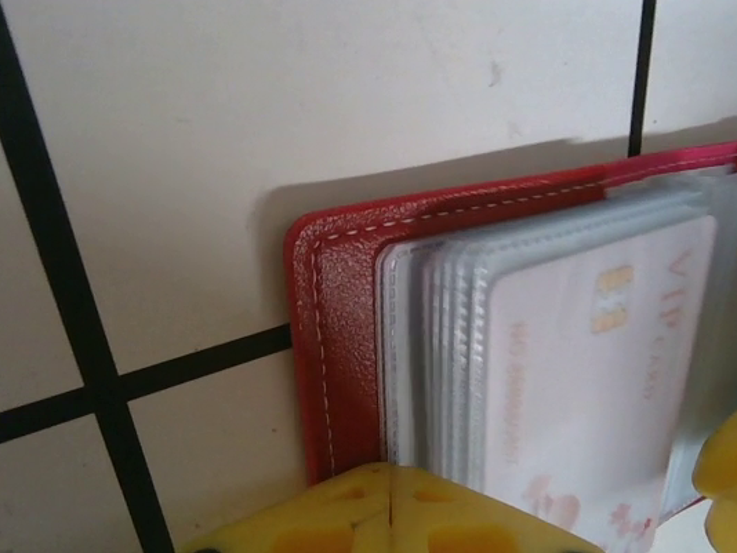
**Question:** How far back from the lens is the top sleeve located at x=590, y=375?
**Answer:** Around 9.4 centimeters.

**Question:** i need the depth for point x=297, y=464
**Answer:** I'd say 8.7 centimeters.

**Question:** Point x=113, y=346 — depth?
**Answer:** The depth is 6.8 centimeters.

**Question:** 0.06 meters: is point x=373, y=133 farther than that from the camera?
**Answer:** Yep.

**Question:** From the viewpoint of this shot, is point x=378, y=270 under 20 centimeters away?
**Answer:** Yep.

